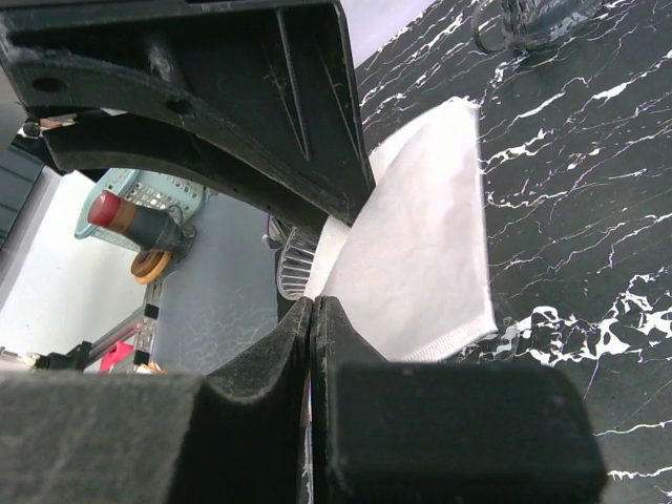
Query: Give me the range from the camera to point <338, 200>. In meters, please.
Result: around 0.152 meters
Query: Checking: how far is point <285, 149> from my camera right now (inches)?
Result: around 5.6 inches
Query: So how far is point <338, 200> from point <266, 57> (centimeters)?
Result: around 5.5 centimeters
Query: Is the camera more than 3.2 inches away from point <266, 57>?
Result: yes
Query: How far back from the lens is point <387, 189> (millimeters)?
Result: around 155 millimeters
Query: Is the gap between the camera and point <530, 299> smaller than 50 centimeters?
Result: yes
